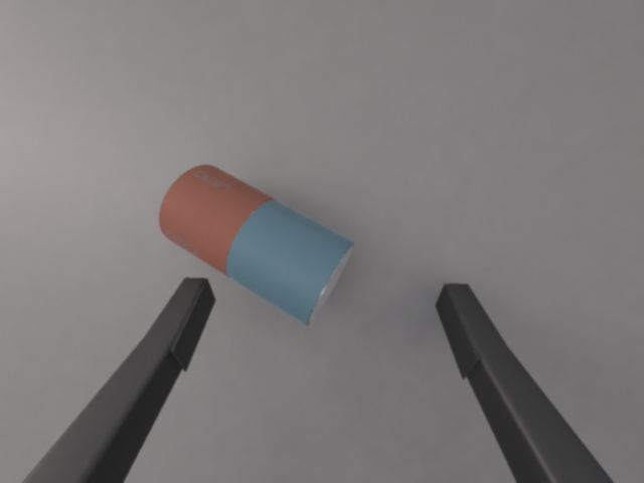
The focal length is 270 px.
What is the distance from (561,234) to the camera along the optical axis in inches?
3.73

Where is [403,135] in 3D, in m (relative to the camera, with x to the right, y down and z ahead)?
(0.032, -0.042, 0.107)

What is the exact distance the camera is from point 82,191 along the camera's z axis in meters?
0.137

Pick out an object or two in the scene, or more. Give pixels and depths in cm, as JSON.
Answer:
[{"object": "battery", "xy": [255, 239], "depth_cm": 8.2}]

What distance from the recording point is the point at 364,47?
111 mm

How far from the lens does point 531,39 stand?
0.099 metres

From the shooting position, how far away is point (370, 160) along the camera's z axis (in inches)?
4.28

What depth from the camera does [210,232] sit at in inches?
3.36

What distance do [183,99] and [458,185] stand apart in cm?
12.7

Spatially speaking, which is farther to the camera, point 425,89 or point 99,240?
point 99,240

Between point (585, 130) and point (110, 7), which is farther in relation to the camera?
point (110, 7)

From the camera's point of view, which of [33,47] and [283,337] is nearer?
[283,337]

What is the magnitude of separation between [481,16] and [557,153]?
0.194 ft

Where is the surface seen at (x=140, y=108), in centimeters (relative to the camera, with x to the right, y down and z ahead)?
(-8.8, -6.5, 13.2)

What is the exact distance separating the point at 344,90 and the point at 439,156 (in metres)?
0.047

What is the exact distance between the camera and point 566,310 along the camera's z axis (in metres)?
0.094

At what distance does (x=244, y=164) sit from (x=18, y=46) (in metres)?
0.154

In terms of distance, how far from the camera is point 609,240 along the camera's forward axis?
92mm
